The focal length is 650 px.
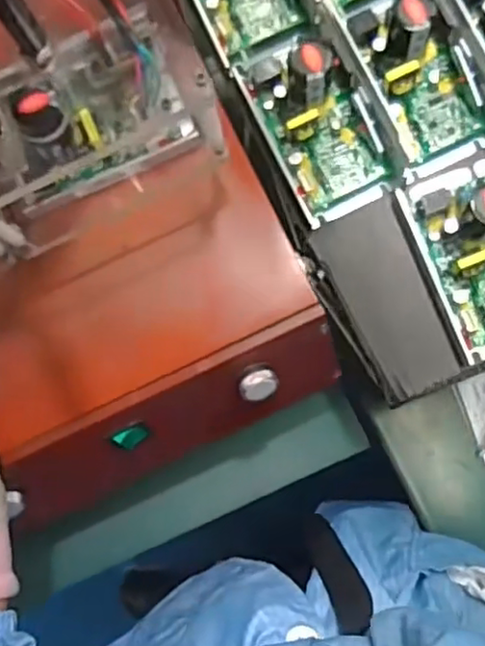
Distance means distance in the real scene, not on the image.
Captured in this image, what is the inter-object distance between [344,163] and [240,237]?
9.1 cm

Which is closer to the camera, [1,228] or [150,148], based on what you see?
[1,228]

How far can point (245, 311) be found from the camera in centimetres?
46.2

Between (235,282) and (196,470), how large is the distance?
0.203 m

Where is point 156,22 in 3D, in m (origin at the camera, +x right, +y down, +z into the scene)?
(-0.055, -0.191, 0.432)

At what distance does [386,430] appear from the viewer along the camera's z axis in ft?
1.872

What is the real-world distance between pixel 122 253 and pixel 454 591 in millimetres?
330

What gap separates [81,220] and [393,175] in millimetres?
221

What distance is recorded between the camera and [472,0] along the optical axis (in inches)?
18.20

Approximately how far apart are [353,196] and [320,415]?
203 mm

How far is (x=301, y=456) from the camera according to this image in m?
0.580

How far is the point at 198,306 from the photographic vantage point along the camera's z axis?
0.473 metres

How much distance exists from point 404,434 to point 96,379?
277mm

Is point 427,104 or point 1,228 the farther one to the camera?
point 427,104

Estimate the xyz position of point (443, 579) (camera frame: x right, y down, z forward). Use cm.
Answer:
(13.8, 17.7, 43.4)

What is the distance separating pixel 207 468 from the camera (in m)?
0.582

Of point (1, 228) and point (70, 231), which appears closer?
point (1, 228)

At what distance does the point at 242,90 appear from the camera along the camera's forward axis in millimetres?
479

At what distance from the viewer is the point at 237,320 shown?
46.4cm

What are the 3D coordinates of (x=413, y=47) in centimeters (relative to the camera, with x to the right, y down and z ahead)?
(11.6, -18.5, 44.9)

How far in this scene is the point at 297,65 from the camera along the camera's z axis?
17.15 inches
